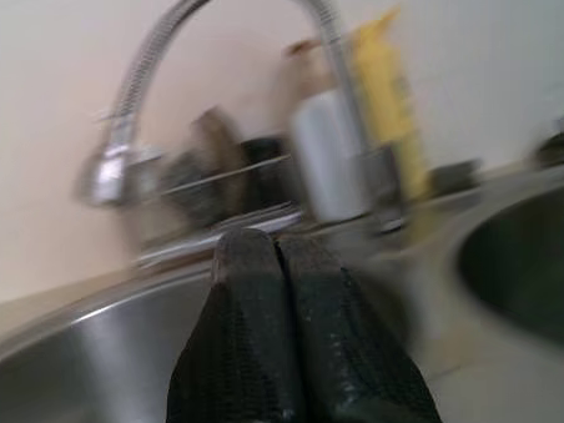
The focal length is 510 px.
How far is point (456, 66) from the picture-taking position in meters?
0.538

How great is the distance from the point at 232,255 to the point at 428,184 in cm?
48.6

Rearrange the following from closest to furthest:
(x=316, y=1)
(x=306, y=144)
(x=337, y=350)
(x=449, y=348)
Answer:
(x=337, y=350) → (x=449, y=348) → (x=316, y=1) → (x=306, y=144)

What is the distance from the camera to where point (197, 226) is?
553 millimetres

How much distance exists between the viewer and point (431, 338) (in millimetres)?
273

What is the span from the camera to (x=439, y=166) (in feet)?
1.841

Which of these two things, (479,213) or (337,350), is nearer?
(337,350)

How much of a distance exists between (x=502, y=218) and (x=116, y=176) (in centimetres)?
31.6

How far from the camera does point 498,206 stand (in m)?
0.450

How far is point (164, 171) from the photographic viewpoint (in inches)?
21.07

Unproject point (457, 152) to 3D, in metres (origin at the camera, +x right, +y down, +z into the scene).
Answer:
(0.187, -0.063, 0.559)

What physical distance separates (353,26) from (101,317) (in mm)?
397

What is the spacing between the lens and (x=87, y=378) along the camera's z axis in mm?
481

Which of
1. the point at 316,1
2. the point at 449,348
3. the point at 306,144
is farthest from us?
the point at 306,144

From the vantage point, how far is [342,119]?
494 millimetres

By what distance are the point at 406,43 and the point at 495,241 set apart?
0.760ft

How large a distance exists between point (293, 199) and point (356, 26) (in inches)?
7.41

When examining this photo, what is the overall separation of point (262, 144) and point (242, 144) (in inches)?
0.85

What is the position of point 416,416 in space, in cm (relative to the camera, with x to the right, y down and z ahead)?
(1.6, 2.5, 6.4)

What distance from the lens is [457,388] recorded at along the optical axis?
22.3 cm

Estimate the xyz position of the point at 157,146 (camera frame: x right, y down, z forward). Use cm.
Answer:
(-14.6, -7.6, 58.6)

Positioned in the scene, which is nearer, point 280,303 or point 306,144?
point 280,303

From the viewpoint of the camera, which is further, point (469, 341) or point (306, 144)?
point (306, 144)
